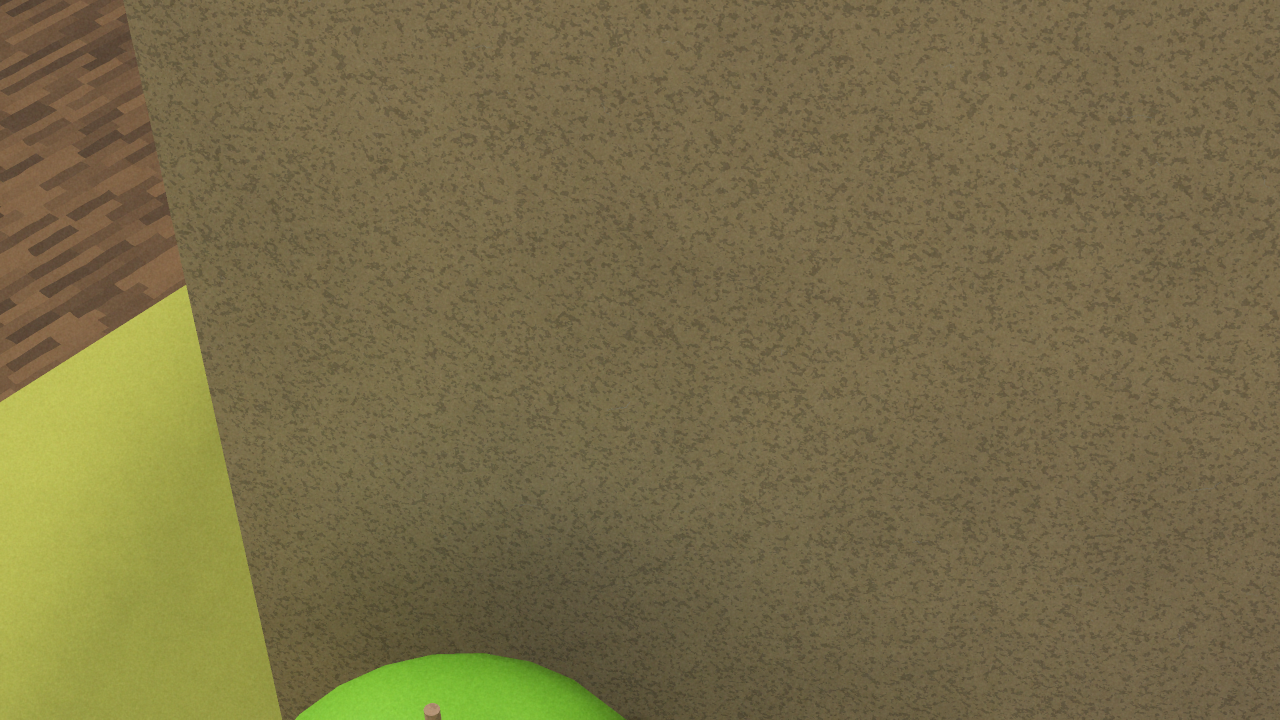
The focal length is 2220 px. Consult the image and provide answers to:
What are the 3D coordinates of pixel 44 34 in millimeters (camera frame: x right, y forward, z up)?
(-489, 1820, 267)

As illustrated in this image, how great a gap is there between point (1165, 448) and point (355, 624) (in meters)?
0.16

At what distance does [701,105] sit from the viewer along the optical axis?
0.32m

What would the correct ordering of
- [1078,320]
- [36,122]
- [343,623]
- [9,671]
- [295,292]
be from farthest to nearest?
1. [36,122]
2. [9,671]
3. [343,623]
4. [295,292]
5. [1078,320]

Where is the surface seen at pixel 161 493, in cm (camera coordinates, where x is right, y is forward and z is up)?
(-10.7, 49.4, -3.0)

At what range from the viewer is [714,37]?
1.007 ft

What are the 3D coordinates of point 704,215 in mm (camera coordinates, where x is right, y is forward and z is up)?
(10, 328, 21)

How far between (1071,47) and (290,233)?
12.7 centimetres

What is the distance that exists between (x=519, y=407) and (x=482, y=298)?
0.075 feet

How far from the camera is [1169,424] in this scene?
333 millimetres

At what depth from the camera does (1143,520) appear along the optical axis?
1.138ft

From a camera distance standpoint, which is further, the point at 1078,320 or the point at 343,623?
the point at 343,623

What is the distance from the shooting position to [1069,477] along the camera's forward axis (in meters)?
0.34

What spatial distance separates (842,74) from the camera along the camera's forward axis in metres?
0.31

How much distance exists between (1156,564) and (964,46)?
0.328 ft

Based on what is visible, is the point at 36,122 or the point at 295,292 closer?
the point at 295,292

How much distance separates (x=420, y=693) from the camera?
35.5 cm

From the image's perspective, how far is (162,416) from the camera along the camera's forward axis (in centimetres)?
51.3

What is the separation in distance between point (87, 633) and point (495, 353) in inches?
5.99

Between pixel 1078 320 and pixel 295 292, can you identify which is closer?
pixel 1078 320

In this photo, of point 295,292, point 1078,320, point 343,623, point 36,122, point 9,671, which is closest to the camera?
point 1078,320

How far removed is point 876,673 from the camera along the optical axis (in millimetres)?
385

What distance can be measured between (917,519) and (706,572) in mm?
41
